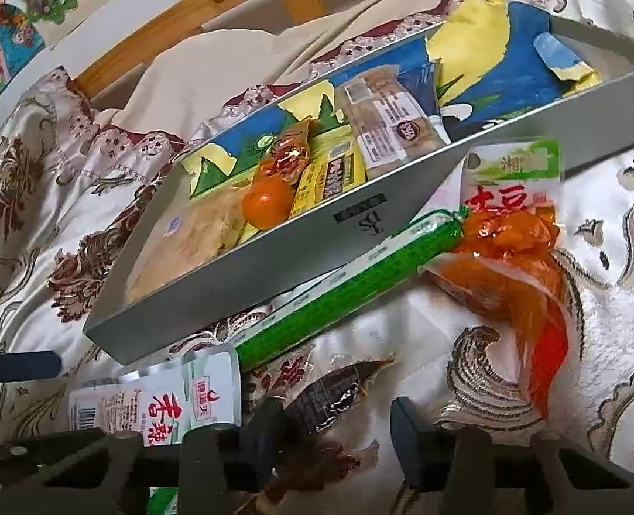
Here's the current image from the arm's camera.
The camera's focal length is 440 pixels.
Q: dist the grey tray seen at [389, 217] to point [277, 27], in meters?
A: About 0.520 metres
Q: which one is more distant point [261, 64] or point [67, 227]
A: Point [261, 64]
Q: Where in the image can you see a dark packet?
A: [336, 398]
